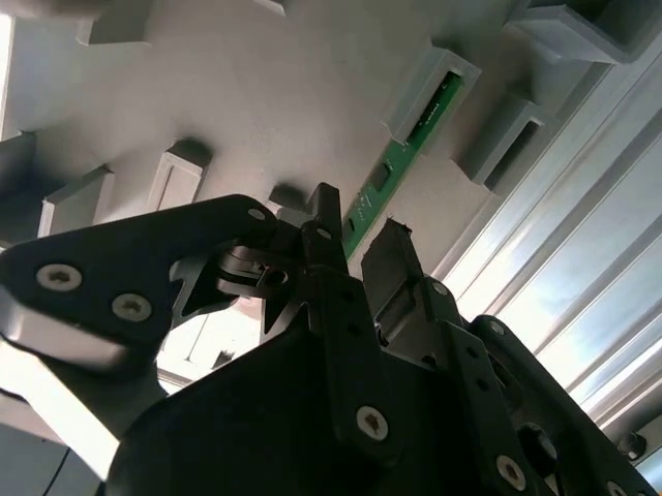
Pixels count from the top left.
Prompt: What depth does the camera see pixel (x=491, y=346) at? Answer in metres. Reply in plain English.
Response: Estimated at 0.115 m.

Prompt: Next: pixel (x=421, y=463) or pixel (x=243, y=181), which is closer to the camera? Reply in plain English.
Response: Closer: pixel (x=421, y=463)

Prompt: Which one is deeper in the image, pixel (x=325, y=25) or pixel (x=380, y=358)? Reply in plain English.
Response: The more distant is pixel (x=325, y=25).

